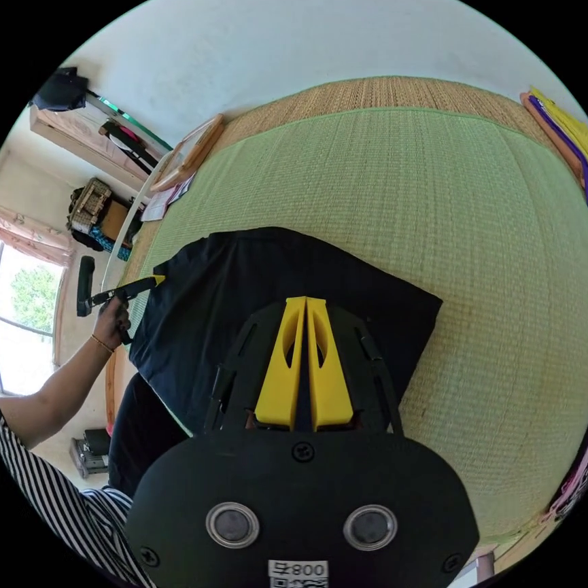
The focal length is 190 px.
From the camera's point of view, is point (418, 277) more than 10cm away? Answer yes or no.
yes
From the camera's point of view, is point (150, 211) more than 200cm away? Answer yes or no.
no
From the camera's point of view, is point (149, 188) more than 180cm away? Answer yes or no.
no
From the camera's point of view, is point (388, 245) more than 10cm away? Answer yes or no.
yes
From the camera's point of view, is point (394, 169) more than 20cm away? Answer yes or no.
yes
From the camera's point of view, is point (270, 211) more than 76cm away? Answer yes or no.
no
